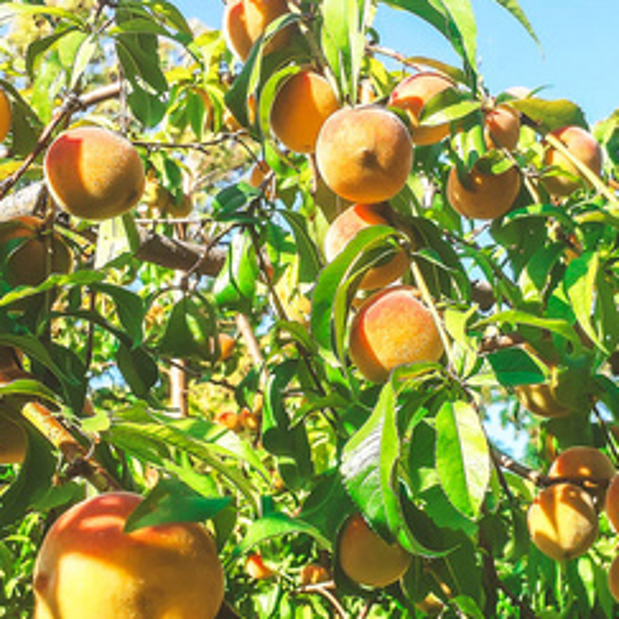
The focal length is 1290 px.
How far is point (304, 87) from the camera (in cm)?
84.7
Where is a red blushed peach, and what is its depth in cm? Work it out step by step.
Location: (95, 174)
Opposite edges: (47, 154), (143, 192)
Span in pixels = sqrt((143 - 47)**2 + (192 - 154)**2) = 103 px
True span ~ 7.0 cm
Distance = focal length * true span / span in pixels = 1290 * 7.0 / 103 = 87.7 cm
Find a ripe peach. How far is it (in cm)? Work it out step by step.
Location: (123, 589)
Opposite edges: (36, 604), (222, 571)
Span in pixels = sqrt((222 - 36)**2 + (604 - 571)**2) = 189 px
True span ~ 8.0 cm
Distance = focal length * true span / span in pixels = 1290 * 8.0 / 189 = 54.6 cm
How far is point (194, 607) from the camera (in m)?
0.549
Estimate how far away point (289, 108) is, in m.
0.853
